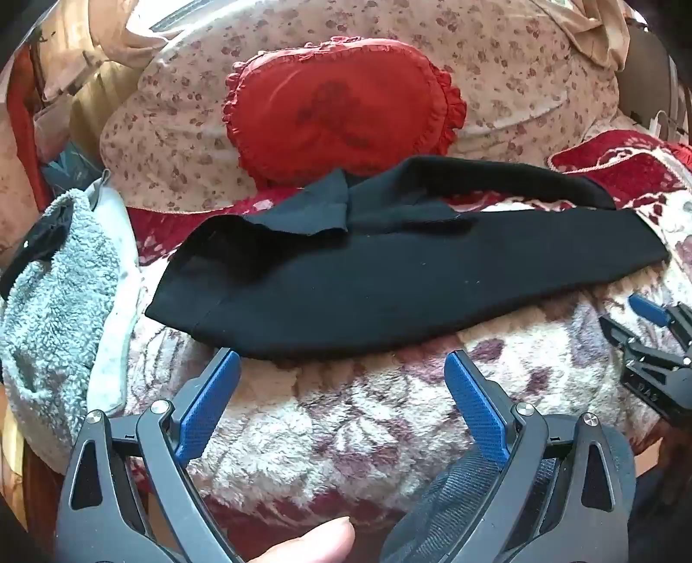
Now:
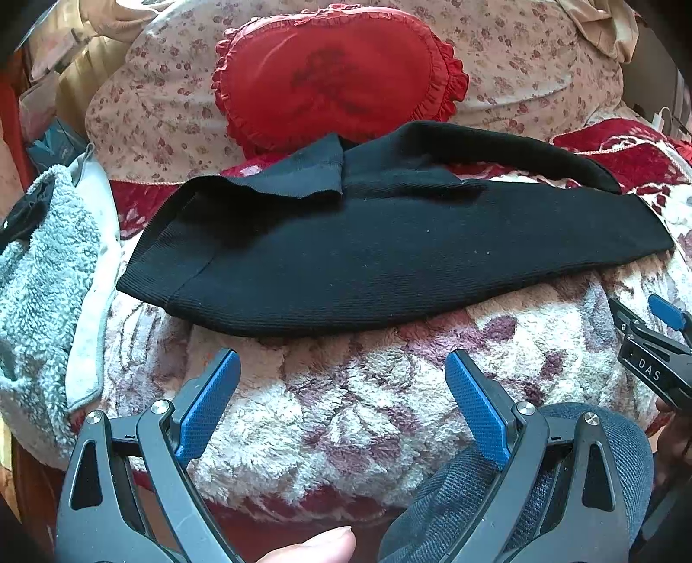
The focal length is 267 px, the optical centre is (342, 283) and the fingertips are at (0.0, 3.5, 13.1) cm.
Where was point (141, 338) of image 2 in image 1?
[165, 359]
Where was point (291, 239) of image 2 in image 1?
[302, 272]
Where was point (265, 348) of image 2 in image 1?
[280, 370]
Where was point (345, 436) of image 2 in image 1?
[349, 445]
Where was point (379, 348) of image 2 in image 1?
[379, 369]
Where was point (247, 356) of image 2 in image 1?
[264, 376]
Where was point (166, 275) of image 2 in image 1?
[190, 304]
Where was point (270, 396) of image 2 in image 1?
[284, 411]
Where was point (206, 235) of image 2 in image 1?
[225, 269]
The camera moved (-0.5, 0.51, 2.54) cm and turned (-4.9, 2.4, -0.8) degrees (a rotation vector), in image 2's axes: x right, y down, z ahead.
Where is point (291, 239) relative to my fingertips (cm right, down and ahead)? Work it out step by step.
Same point in image 1: (302, 272)
Lens distortion: too large to triangulate
Depth ≈ 20.2 cm
Right of the camera = (x - centre x) · depth / focal length = (291 - 342) · 20.2 / 267 = -3.9 cm
Down from the camera = (y - centre y) · depth / focal length = (239 - 283) · 20.2 / 267 = -3.3 cm
From the fingertips = (right, down, depth) - fingertips = (-3.9, -3.3, 20.2) - (0.0, 3.5, 13.1) = (-3.9, -6.8, 7.1) cm
Between the fingers? no
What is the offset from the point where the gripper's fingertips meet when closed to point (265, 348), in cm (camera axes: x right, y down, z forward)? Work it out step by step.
Same point in image 1: (280, 370)
Lens distortion: small
With the camera's turn undone = (280, 370) rotated by (4.9, -2.4, 0.8) degrees = (269, 345)
Shift in x = 269 - 265 = 4 px, too small to triangulate
Depth ≈ 16.4 cm
Right of the camera ≈ -5.0 cm
Down from the camera ≈ 4.2 cm
From the fingertips = (right, down, depth) - fingertips = (-5.0, 4.2, 16.4) - (0.0, 3.5, 13.1) = (-5.0, 0.7, 3.3) cm
Between the fingers? no
